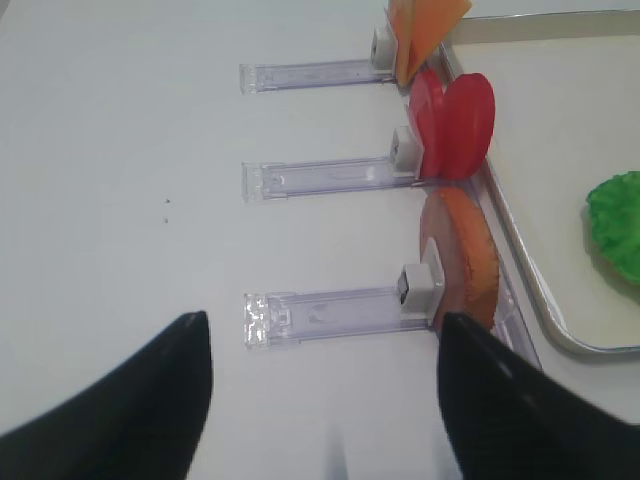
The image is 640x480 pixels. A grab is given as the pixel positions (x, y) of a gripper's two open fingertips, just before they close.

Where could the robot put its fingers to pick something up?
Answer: [[399, 112], [502, 131]]

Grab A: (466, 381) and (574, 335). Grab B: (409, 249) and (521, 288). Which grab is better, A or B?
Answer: B

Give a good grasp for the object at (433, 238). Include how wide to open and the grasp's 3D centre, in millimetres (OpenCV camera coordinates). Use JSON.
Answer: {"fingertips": [[405, 260], [514, 249]], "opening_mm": 65, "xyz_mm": [82, 22, 289]}

